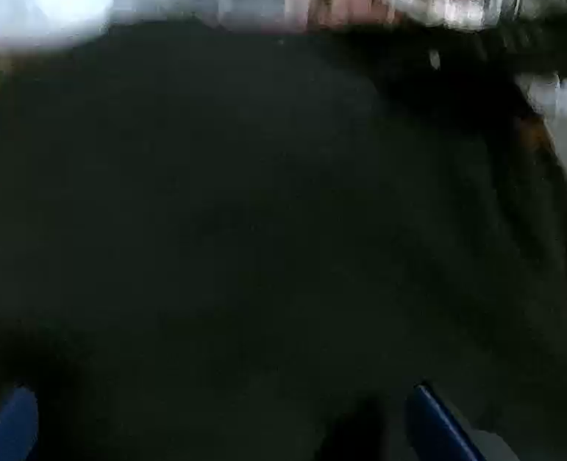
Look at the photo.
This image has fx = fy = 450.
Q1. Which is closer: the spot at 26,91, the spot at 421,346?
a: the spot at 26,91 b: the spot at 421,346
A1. b

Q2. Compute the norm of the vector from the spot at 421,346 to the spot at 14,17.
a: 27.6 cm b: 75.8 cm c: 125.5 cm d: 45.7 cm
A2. d

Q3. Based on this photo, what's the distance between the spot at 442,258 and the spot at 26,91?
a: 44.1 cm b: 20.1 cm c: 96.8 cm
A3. b

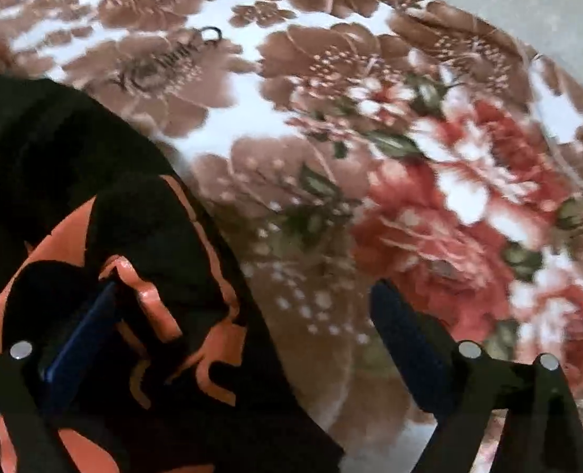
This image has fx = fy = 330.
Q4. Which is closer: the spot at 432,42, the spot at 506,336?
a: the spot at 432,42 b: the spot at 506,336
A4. b

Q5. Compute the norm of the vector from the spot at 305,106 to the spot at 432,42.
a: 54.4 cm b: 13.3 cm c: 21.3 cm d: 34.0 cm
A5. c

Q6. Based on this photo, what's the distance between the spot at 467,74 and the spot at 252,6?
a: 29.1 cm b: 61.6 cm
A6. a

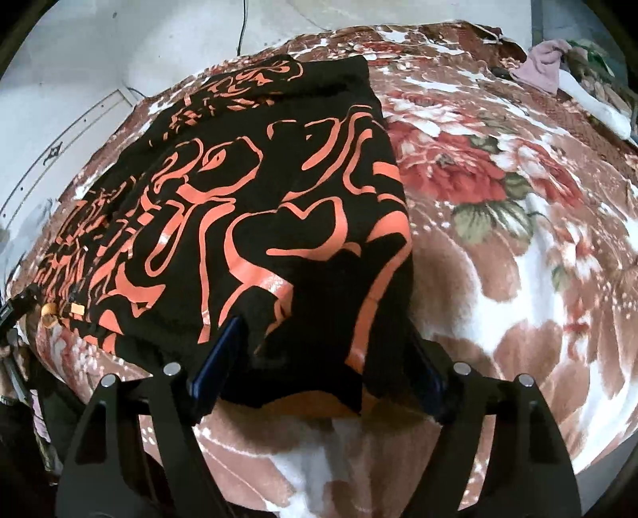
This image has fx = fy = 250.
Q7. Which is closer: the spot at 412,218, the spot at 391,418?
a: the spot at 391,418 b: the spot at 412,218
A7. a

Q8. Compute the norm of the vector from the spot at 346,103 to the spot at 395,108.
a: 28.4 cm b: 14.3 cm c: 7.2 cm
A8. c

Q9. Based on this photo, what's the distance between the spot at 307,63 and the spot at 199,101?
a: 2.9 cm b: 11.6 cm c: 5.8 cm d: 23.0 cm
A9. d

